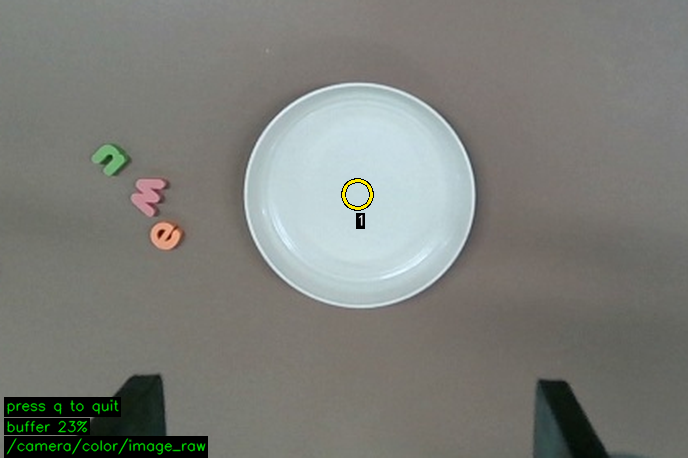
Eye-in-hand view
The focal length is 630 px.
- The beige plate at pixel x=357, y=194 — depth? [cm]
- I'd estimate 56.4 cm.
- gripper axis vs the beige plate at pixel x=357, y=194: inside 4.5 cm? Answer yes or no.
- Yes.
